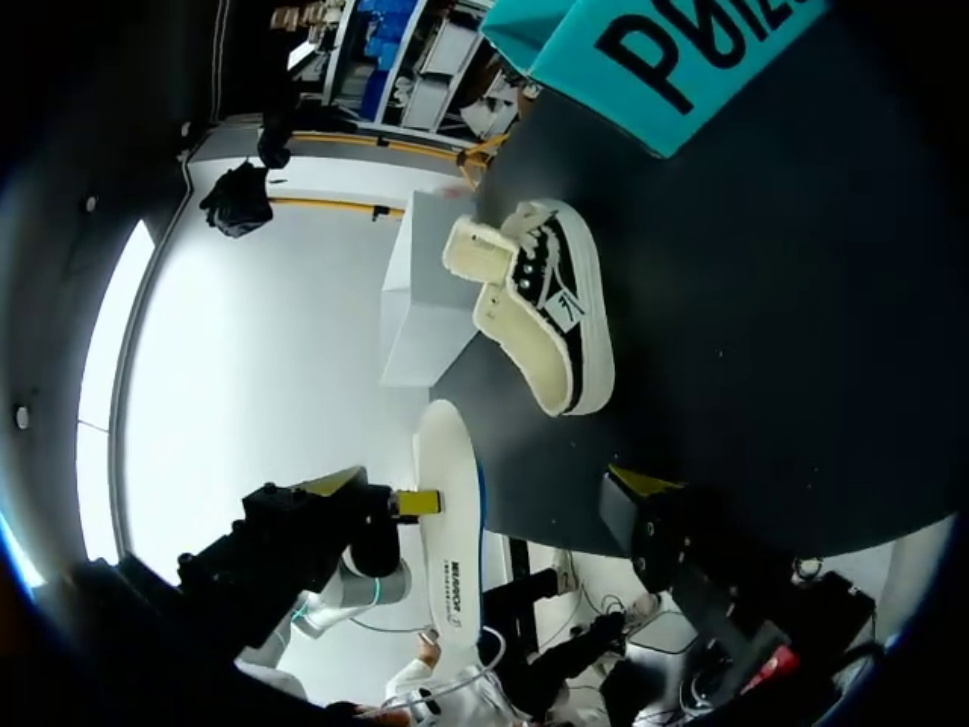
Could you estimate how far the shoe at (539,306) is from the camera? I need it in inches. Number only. 10.8
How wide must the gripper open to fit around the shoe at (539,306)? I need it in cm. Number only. 13.2
